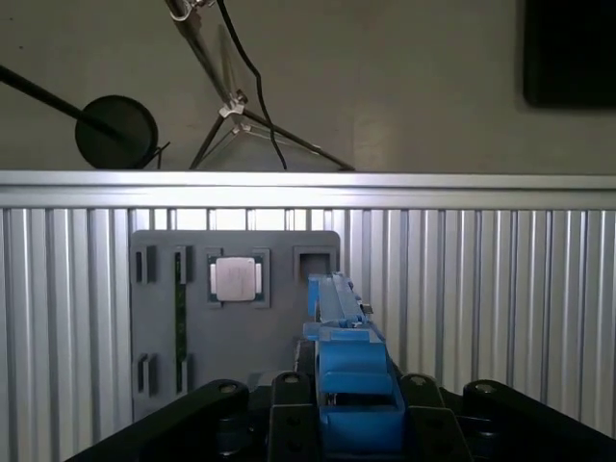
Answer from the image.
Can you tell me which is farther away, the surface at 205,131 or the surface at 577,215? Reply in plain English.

The surface at 205,131 sits farther back.

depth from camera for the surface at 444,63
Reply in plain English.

Depth: 1.243 m.

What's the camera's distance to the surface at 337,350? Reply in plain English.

I'd estimate 0.115 m.

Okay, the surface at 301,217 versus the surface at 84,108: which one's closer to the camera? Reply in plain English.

The closer one is the surface at 301,217.

